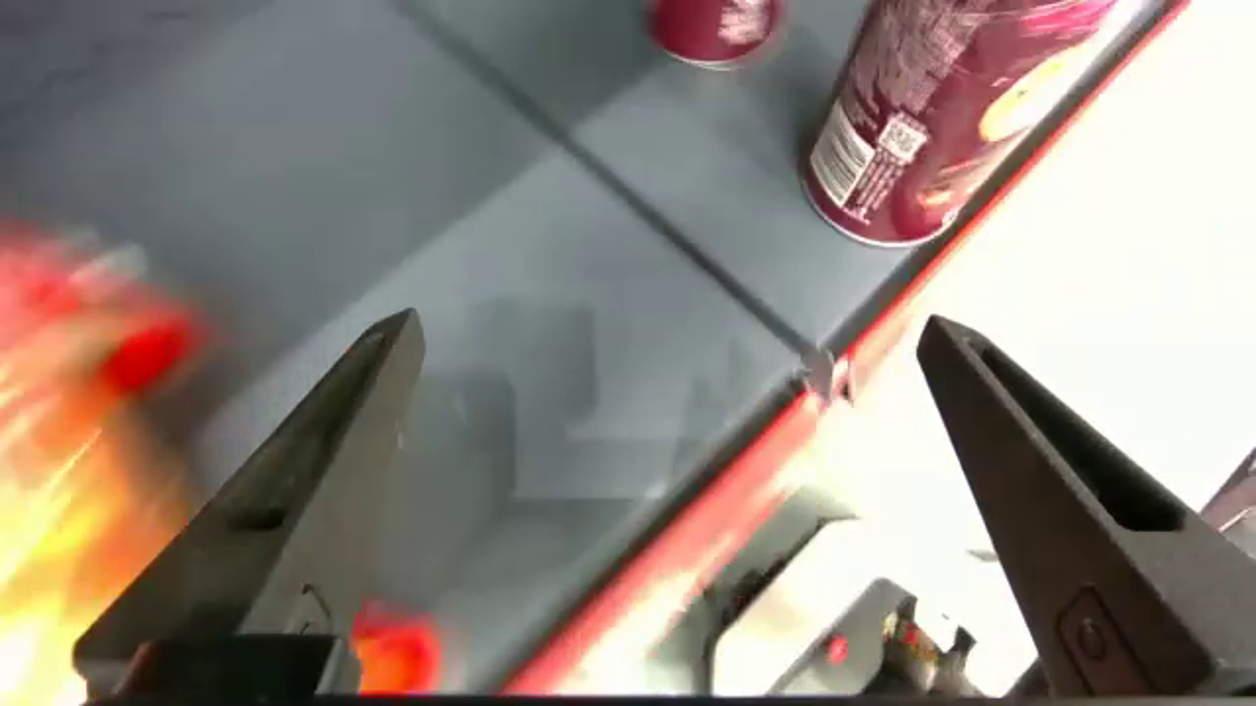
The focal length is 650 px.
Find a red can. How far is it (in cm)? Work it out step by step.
Location: (709, 30)
Edge pixels: (654, 34), (770, 34)
Size in pixels = 770 - 654 = 116 px
Real size: about 5.2 cm
Depth = focal length * real size / size in pixels = 650 * 5.2 / 116 = 29.1 cm
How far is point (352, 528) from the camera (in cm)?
9.3
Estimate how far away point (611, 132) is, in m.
0.278
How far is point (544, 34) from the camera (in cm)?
29.7
